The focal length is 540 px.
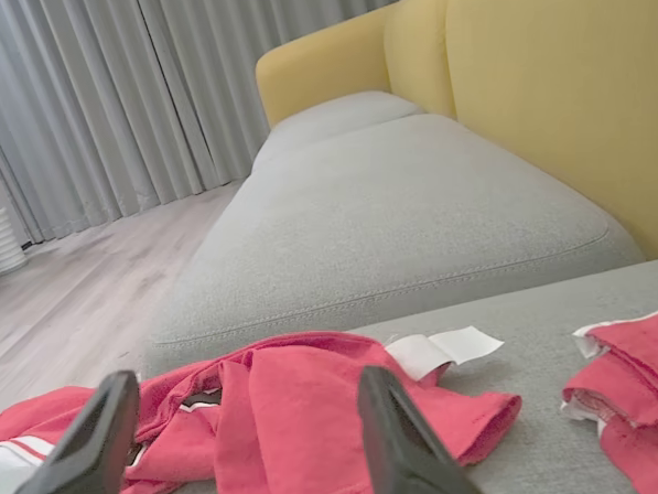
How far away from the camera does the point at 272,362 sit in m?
0.273

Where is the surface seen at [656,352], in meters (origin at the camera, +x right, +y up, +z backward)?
(0.133, -0.044, -0.239)

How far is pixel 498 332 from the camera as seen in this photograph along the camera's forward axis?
1.193ft

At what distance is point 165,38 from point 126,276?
187.2cm

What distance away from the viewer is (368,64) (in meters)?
2.696

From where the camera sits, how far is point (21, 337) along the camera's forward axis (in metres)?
1.841

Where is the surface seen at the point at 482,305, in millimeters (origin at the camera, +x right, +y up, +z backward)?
(112, -46, -426)

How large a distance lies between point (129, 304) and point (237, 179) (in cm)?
193.6

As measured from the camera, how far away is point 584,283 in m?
0.420

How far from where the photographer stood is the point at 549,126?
905 mm

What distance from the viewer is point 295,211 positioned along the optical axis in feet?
2.837

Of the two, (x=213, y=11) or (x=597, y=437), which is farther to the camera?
(x=213, y=11)

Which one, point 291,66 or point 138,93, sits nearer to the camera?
point 291,66

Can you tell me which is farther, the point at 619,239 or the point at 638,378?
the point at 619,239

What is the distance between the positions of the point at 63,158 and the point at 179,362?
3.517m

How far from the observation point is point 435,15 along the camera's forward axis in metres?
1.582

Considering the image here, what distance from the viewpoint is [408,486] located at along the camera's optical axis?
0.078 meters

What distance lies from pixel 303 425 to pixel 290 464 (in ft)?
0.077

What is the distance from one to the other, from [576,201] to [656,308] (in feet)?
1.088

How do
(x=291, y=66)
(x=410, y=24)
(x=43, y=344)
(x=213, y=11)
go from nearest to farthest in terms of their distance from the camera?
(x=43, y=344)
(x=410, y=24)
(x=291, y=66)
(x=213, y=11)

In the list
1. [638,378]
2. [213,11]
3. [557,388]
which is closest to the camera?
[638,378]

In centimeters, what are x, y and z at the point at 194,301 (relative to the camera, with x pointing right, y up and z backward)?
(-16.5, -6.6, -65.6)

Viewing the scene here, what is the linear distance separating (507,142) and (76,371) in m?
1.209
